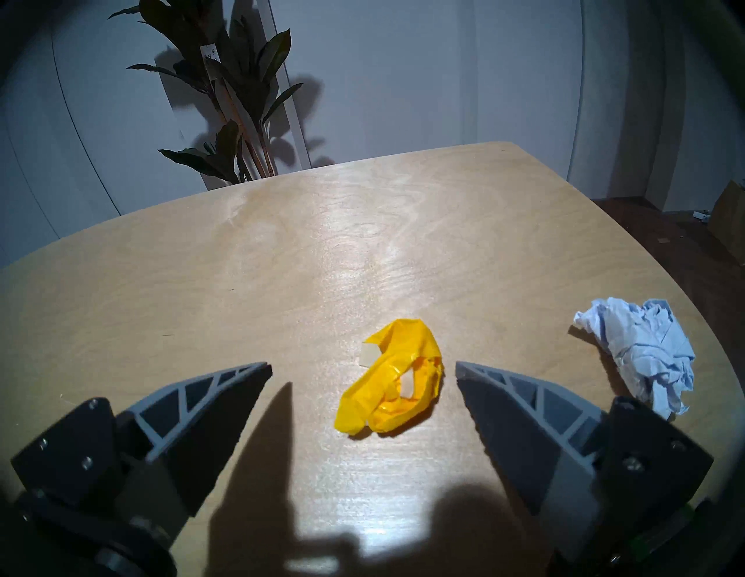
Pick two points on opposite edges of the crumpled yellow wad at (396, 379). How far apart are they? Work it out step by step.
Actual span ≈ 4.6 cm
Edges: (375, 432), (421, 320)
Span in the image = √((421 - 375)² + (432 - 320)²) = 121 px
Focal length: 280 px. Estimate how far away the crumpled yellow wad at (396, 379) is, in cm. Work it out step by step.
Distance = focal length × actual span / span in the image = 280 × 4.6 / 121 = 10.6 cm
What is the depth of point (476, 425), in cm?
10.3
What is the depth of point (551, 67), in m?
0.97
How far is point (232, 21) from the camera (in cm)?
86.0
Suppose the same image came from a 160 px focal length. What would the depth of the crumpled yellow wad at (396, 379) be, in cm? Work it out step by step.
Distance = focal length × actual span / span in the image = 160 × 4.6 / 121 = 6.1 cm
